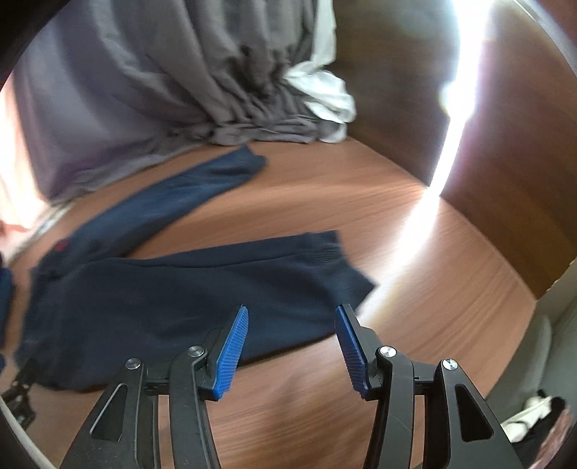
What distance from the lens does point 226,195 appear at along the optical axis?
0.287m

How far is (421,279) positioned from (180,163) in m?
0.443

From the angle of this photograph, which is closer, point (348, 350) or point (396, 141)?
point (348, 350)

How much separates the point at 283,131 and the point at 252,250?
31.5cm

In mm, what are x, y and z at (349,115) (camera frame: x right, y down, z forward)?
(117, -265, 377)

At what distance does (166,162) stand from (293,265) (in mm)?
393

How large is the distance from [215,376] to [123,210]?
31.5 centimetres

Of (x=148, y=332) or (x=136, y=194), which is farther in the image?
(x=136, y=194)

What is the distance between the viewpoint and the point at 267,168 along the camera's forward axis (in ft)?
1.108

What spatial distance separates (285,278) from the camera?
0.611 feet

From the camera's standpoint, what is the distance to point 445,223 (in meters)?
0.249

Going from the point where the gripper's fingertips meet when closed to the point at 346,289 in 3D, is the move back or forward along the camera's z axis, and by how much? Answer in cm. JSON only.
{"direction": "forward", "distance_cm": 5.3}

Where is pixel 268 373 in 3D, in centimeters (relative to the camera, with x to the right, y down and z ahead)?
(-1.6, 8.7, 13.8)

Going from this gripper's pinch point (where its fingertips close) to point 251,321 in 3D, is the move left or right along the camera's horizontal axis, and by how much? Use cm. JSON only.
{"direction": "left", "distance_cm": 3.1}

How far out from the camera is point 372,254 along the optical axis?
212 millimetres

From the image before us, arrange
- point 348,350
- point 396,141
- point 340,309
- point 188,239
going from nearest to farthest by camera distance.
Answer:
point 348,350 < point 340,309 < point 188,239 < point 396,141

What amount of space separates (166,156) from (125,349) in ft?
1.358

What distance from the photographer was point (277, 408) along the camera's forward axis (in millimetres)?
121

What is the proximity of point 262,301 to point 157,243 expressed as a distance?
148 mm

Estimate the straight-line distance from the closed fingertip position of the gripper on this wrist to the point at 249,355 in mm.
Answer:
51

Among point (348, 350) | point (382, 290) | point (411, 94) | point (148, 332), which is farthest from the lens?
point (411, 94)

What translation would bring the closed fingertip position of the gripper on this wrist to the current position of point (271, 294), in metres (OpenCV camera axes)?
(-0.017, 0.000, 0.050)

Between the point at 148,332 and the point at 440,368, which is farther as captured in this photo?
the point at 148,332

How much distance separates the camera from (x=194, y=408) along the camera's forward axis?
0.047 metres

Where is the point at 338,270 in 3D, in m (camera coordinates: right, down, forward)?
(0.042, 0.019, 0.196)

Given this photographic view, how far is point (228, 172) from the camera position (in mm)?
316

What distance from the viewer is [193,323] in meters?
0.159
